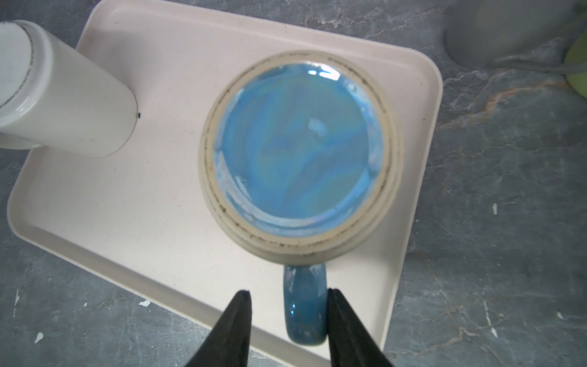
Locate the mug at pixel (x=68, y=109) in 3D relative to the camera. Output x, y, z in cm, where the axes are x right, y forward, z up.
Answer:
(-17.5, 16.3, 5.5)
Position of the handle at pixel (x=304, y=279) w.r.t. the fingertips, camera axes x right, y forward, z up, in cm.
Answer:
(0.8, -1.1, 1.3)
